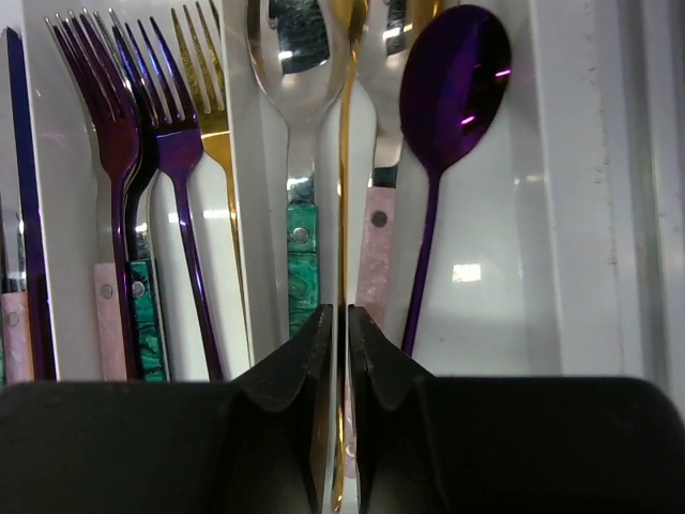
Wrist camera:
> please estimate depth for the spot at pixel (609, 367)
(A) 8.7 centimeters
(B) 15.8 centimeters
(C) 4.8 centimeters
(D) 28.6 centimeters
B
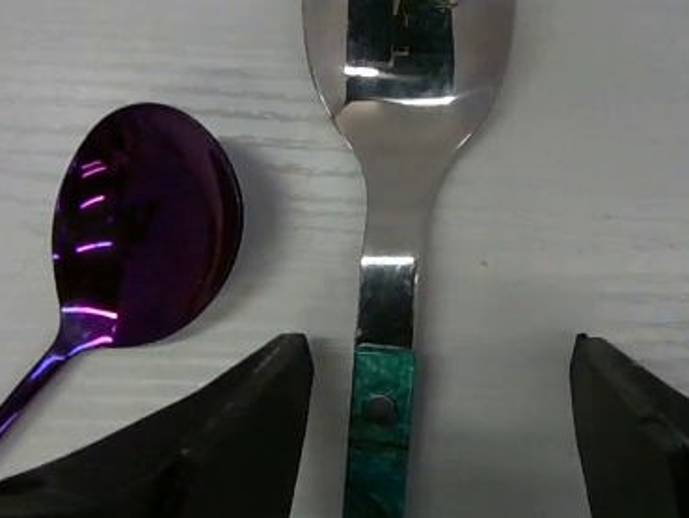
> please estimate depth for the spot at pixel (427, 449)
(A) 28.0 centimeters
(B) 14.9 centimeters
B
